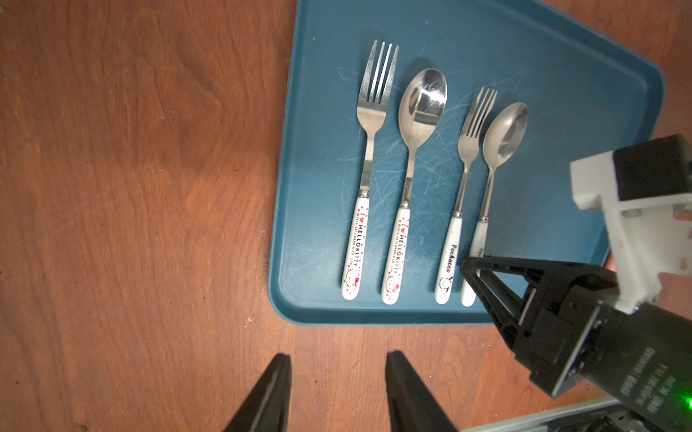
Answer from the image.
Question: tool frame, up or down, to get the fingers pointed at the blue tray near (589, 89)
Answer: up

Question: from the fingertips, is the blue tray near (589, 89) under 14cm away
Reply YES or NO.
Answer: NO

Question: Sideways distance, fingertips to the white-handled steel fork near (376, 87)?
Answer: 2.4cm to the right

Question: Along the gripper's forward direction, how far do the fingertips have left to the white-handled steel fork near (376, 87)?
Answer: 13.7cm

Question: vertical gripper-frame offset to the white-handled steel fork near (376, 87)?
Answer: 8.7cm up

